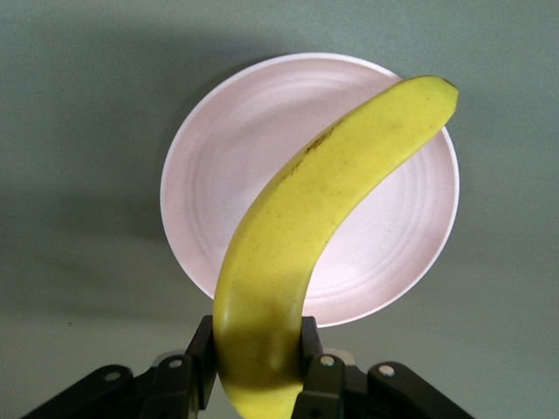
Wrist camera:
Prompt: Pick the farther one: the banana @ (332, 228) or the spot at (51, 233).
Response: It's the spot at (51, 233).

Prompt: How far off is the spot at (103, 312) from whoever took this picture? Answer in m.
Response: That's 0.289 m.

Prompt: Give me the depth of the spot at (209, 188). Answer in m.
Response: It's 0.232 m away.

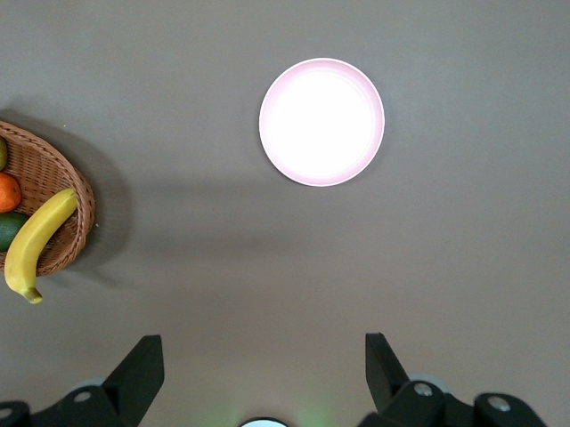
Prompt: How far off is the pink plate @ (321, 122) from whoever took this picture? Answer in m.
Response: That's 0.554 m.

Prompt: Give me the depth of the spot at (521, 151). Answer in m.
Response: It's 0.557 m away.

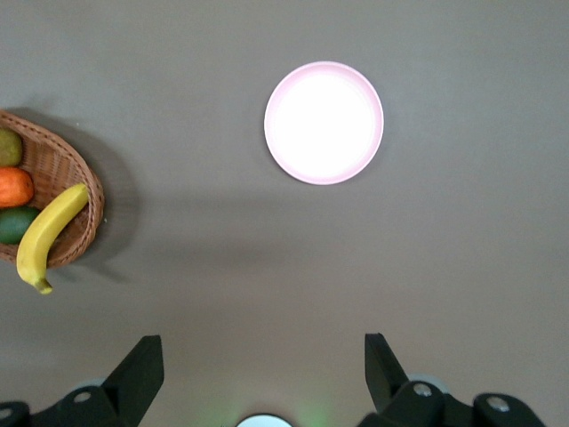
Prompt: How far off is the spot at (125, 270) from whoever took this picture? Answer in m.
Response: That's 0.662 m.

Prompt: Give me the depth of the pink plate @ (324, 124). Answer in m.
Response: It's 0.580 m away.

